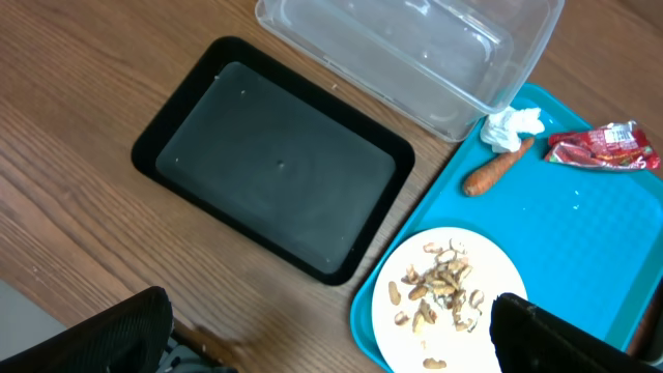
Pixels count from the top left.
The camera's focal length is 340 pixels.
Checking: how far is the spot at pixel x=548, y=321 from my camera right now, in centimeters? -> Looks like 7.4 centimeters.
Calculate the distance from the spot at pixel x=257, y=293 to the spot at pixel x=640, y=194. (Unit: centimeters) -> I get 52.3 centimeters.
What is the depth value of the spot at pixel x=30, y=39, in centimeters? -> That's 38.9 centimeters.
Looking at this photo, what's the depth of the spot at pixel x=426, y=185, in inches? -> 16.5 inches from the camera.
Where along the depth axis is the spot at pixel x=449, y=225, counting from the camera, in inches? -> 16.3 inches from the camera.
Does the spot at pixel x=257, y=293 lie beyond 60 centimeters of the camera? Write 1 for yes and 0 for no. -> 0
